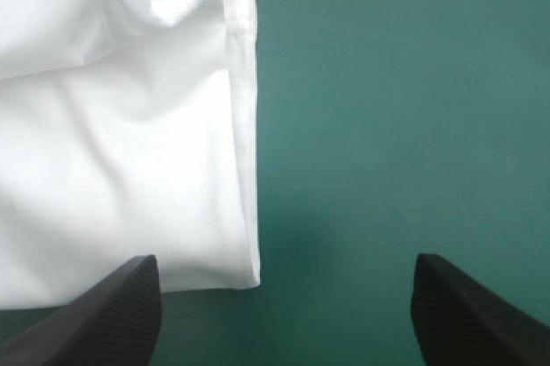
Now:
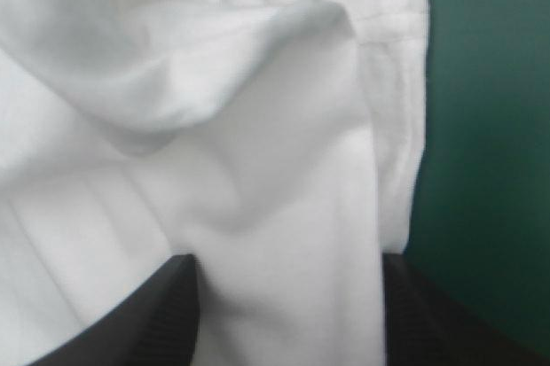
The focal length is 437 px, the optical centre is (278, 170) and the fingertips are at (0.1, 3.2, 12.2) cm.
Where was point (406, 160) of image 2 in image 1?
[248, 98]
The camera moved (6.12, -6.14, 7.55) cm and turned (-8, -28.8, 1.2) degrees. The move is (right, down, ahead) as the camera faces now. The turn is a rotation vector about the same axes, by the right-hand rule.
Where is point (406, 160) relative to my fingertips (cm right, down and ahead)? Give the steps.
In image 1: (248, 98)
Lens distortion: small
Without the rotation = (248, 98) rotated by (8, 28.8, -1.2) degrees = (482, 20)
Parallax in y = 20 − 160 = -140 px
Pixels from centre = 20 − 170 = -150 px
Depth = (focal length × move down − pixels from centre × move ahead) / parallax = (437 × (-6.14) − (-150) × 7.55) / (-140) = (-2683.18 − (-1132.5)) / (-140) = -1550.68 / (-140) = 11.1 cm
Right of the camera = (x − centre x) × depth / focal length = (406 − 278) × 11.1 / 437 = 3.3 cm
Down from the camera = (y − centre y) × depth / focal length = (160 − 170) × 11.1 / 437 = -0.3 cm
Offset = (right, down, depth) − fingertips = (3.3, -0.3, 11.1) − (0.1, 3.2, 12.2) = (3.2, -3.5, -1.1) cm
Between the fingers? no
